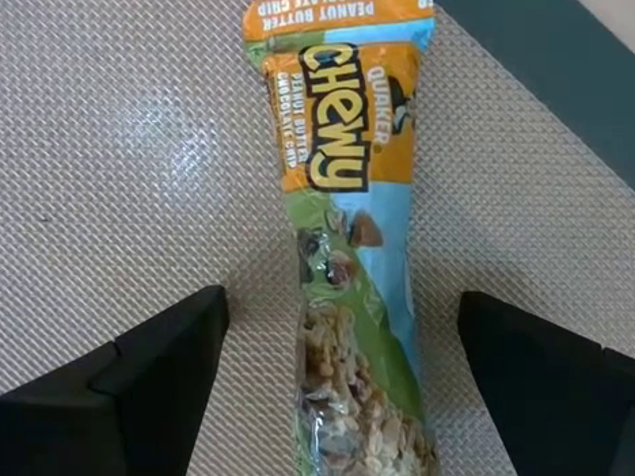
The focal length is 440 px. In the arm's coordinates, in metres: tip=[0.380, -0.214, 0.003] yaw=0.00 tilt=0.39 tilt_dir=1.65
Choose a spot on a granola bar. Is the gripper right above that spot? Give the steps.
Granola bar: at (348, 232)
Where the gripper would land: (351, 312)
Offset right in the picture ≈ -0.001 m
Offset up in the picture ≈ 0.019 m
Picture right, in the arm's axes = (cos(yaw), sin(yaw)) = (cos(0.00), sin(0.00)) = (1.000, 0.000)
Picture up, in the arm's axes = (-sin(yaw), cos(yaw)) = (0.000, 1.000)
Move = offset right * picture right + offset up * picture up = -0.001 * (1.000, 0.000) + 0.019 * (0.000, 1.000) = (-0.001, 0.019) m
Target = tip + move = (0.380, -0.214) + (-0.001, 0.019) = (0.379, -0.195) m
Length of the move = sqrt((-0.001)^2 + 0.019^2) = 0.019 m
Lined up (within 0.02 m)? 0.019 < 0.02, so yes
